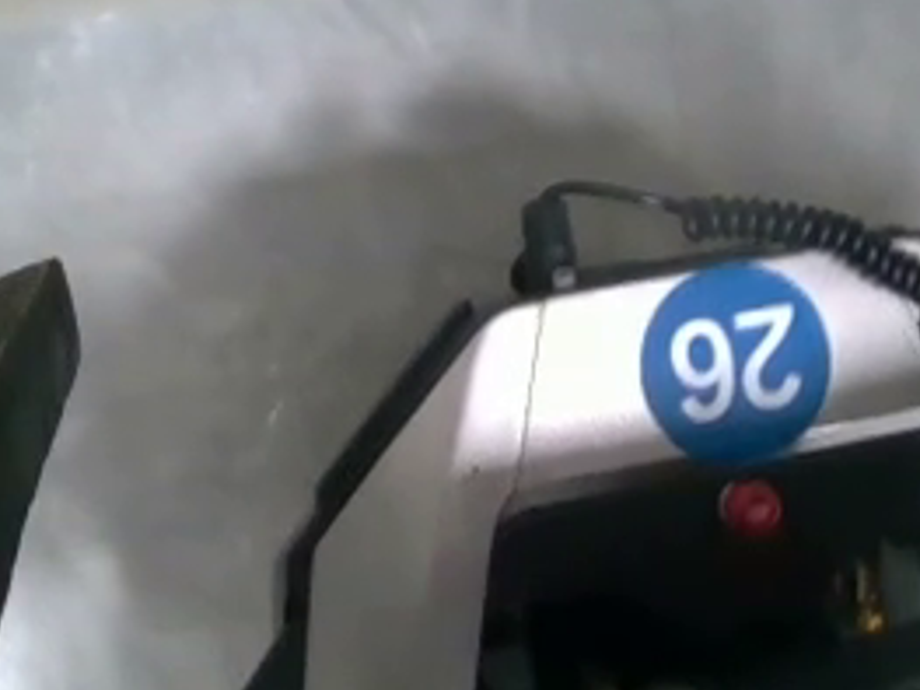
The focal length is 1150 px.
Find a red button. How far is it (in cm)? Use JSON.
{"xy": [750, 495], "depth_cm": 55.5}
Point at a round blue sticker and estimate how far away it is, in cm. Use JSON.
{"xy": [732, 362], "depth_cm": 55.2}
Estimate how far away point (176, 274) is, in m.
0.718
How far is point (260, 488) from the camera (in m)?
0.742
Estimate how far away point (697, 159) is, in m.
0.764
